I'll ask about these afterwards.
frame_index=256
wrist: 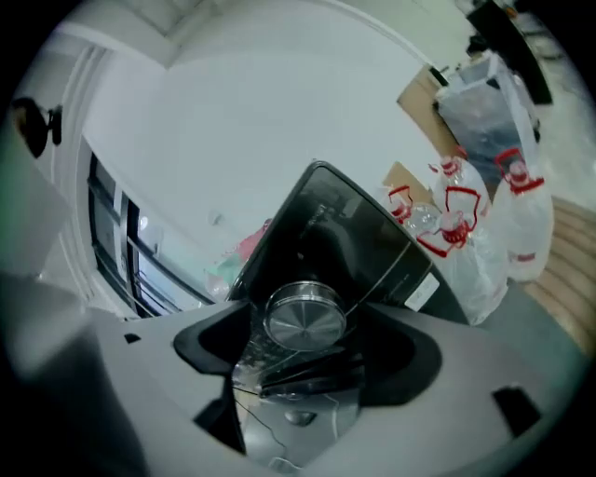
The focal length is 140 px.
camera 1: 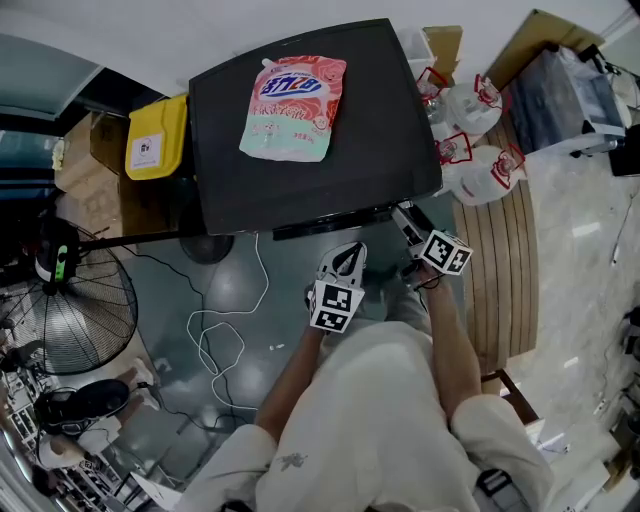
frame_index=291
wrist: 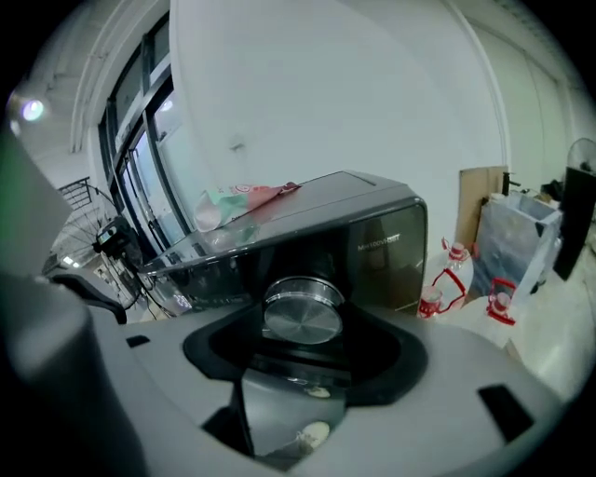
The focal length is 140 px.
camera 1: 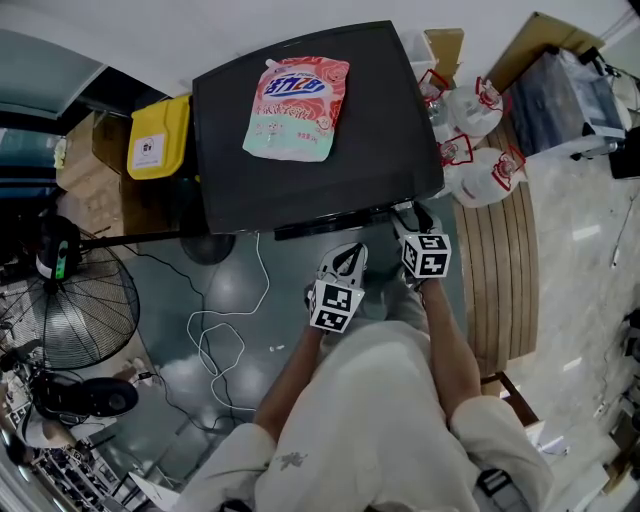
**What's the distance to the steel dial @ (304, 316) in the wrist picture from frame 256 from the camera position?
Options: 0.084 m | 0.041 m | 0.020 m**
0.084 m

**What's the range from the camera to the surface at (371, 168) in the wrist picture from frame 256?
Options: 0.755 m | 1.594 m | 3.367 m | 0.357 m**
0.755 m

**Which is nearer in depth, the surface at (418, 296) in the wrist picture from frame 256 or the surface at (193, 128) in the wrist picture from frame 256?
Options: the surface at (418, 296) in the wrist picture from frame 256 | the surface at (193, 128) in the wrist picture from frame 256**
the surface at (418, 296) in the wrist picture from frame 256

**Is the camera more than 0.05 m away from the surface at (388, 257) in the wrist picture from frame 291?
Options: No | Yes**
Yes

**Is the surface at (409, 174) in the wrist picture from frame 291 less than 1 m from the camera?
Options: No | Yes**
Yes

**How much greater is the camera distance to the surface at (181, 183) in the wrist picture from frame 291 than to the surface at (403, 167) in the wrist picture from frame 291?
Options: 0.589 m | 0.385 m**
0.589 m

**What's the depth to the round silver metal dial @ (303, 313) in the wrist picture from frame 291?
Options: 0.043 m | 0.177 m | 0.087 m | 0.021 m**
0.087 m

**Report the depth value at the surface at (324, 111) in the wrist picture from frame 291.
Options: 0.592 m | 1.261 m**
0.592 m

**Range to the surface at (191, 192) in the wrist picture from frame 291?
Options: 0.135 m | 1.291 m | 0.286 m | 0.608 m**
1.291 m

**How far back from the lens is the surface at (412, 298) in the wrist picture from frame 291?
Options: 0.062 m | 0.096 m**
0.096 m

